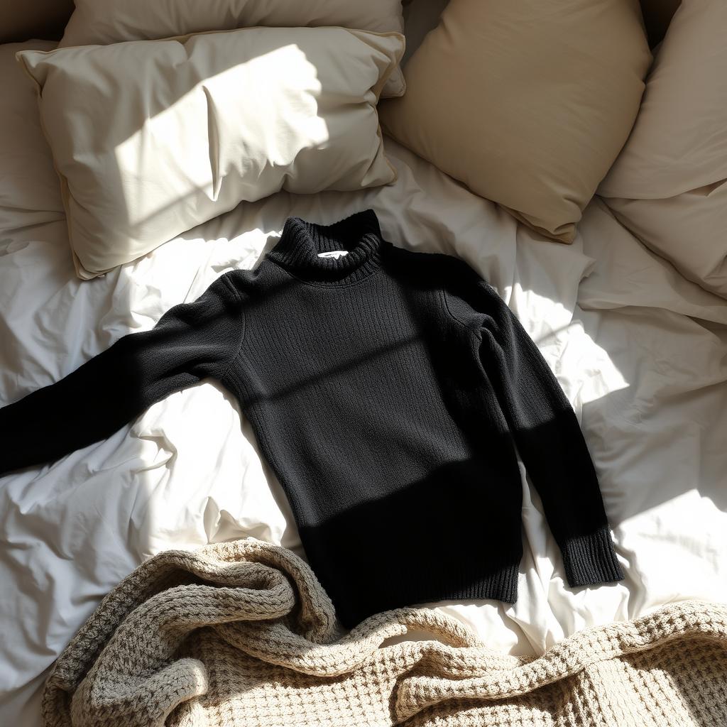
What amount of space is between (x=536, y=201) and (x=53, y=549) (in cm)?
111

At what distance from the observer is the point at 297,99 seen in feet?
4.59

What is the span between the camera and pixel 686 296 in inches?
55.9

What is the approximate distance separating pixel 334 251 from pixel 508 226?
0.37 m

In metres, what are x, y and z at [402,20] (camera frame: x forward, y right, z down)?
(1.59, 0.09, -0.77)

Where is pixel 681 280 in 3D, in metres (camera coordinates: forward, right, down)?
(1.44, 0.65, -0.17)

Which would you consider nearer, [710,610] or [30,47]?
[710,610]

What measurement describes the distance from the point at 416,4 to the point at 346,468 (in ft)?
3.77

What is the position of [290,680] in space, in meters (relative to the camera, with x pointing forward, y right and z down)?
(1.16, -0.12, 0.52)

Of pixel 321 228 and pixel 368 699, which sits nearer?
pixel 368 699

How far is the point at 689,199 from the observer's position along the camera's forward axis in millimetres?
1375

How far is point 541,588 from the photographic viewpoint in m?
1.21

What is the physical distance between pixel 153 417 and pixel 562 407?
0.76m

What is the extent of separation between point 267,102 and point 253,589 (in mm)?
904

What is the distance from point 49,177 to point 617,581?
1.34m

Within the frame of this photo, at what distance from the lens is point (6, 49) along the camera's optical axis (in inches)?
61.3

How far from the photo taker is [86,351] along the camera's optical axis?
1352 mm

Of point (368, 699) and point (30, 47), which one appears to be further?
point (30, 47)

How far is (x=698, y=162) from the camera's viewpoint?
4.41 ft

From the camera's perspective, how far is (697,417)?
4.34 ft

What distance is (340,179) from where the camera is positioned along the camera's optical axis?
1.50 m
